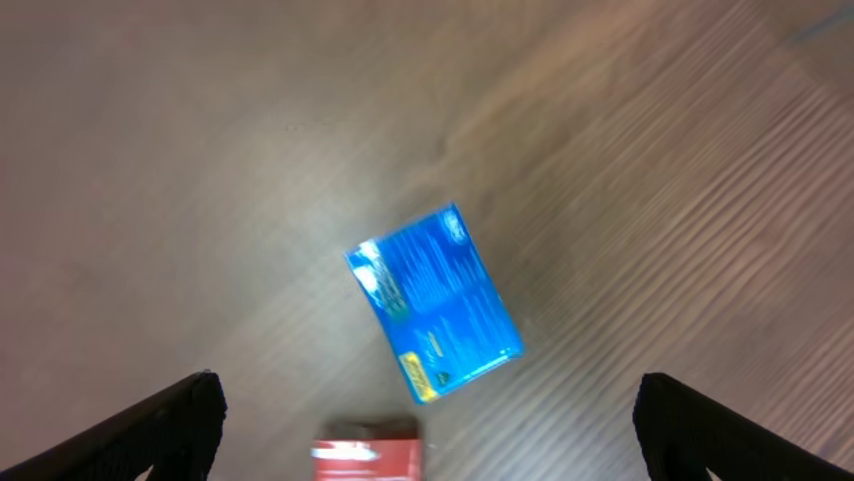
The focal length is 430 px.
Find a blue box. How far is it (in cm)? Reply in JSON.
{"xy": [419, 271], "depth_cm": 29.2}
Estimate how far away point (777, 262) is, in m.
0.333
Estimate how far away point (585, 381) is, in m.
0.326
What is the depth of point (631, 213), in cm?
32.9
